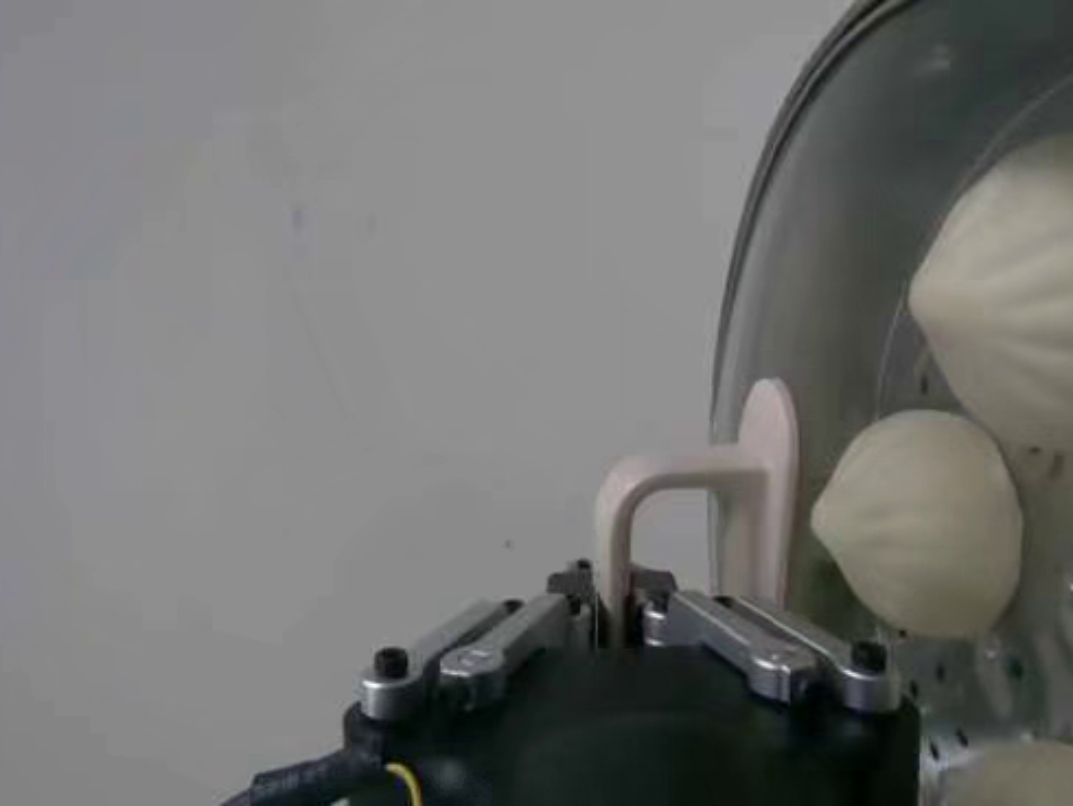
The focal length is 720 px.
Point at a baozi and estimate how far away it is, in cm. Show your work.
Pixel: (916, 520)
Edges: (848, 582), (1007, 473)
Span in the image = √((1007 - 848)² + (582 - 473)²) = 193 px
Actual span ≈ 6.1 cm
Distance = focal length · actual span / span in the image = 720 · 6.1 / 193 = 22.8 cm
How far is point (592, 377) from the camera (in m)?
0.502
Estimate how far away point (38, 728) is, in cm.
51.5
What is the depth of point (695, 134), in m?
0.484
